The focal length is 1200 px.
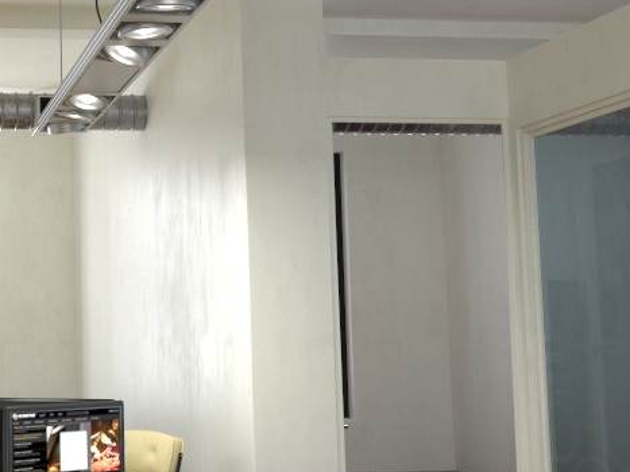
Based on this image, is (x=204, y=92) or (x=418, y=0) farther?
(x=418, y=0)

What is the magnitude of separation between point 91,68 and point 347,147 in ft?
32.8

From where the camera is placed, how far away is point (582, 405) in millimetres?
7743

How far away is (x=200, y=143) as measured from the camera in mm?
8748

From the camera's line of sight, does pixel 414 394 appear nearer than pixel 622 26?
No

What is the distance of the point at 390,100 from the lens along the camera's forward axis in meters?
8.10

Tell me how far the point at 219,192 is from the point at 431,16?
145 inches

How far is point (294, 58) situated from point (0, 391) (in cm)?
742

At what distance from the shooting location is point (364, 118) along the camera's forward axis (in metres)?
8.04

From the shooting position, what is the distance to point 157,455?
24.8ft

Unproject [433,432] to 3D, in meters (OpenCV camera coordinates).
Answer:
(1.39, 2.41, 15.52)

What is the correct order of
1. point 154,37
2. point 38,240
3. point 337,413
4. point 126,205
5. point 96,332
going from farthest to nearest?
point 38,240
point 96,332
point 126,205
point 337,413
point 154,37

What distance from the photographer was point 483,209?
1490 centimetres

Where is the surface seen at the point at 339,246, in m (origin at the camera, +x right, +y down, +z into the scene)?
(0.27, 0.13, 15.54)

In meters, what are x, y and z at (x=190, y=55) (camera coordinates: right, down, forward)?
(-0.91, -1.35, 9.00)

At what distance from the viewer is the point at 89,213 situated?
13191 millimetres

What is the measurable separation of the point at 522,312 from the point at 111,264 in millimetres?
5010

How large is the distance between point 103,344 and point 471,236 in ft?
16.3

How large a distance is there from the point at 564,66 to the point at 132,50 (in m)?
3.35

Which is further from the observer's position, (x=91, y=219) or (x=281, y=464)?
(x=91, y=219)

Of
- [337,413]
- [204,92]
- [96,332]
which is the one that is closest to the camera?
[337,413]

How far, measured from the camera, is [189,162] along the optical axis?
9.04 m

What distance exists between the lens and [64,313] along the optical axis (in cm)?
1406
